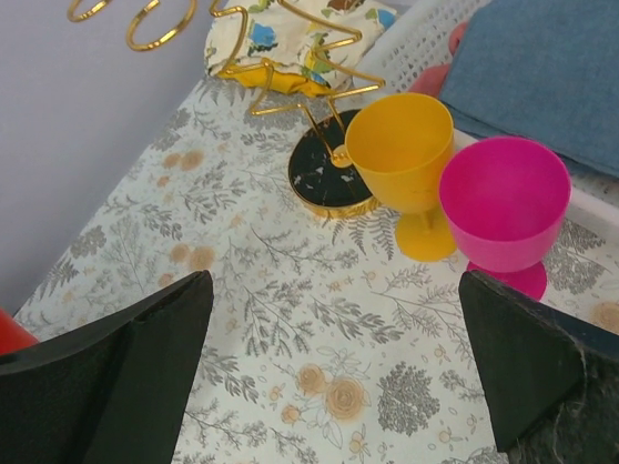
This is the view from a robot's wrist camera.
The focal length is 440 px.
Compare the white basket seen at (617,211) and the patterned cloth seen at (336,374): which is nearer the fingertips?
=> That would be the white basket.
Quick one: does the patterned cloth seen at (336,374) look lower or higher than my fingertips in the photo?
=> The patterned cloth seen at (336,374) is lower in the photo.
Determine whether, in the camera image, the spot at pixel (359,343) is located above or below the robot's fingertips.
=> In the camera image, the spot at pixel (359,343) is below the robot's fingertips.
